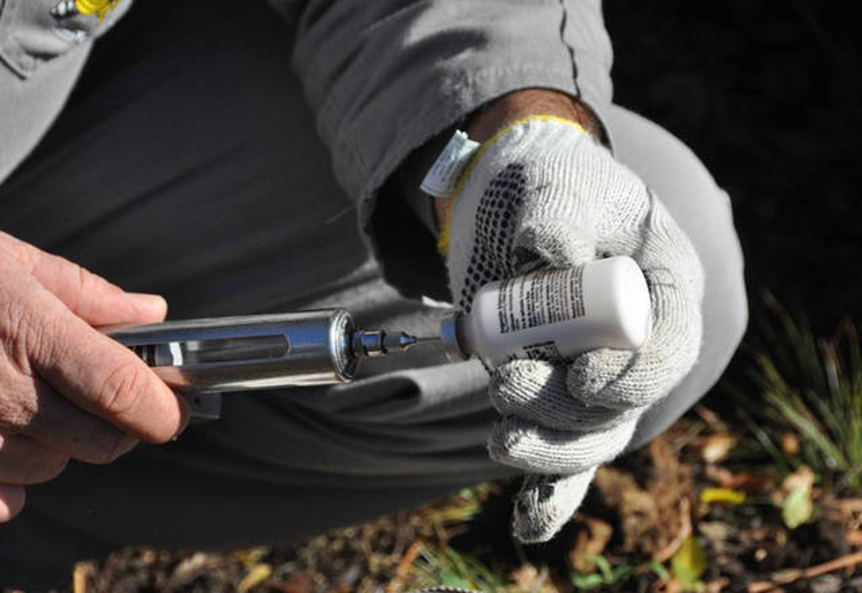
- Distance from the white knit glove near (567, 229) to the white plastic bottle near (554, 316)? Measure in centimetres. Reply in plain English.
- About 4.0 cm apart.
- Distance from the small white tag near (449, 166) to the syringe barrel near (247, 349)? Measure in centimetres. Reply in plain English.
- About 13.2 cm apart.
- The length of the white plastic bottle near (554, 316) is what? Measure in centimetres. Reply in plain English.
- Somewhere around 8.7 cm.
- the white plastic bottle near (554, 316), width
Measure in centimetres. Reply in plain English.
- Probably around 3.8 cm.
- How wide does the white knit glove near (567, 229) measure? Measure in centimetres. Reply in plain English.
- Close to 10.3 cm.
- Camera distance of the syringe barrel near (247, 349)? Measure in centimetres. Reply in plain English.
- 70.2 cm, roughly.
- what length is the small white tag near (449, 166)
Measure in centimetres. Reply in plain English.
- close to 3.2 cm
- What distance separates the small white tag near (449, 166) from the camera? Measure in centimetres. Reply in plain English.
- Approximately 75.1 cm.
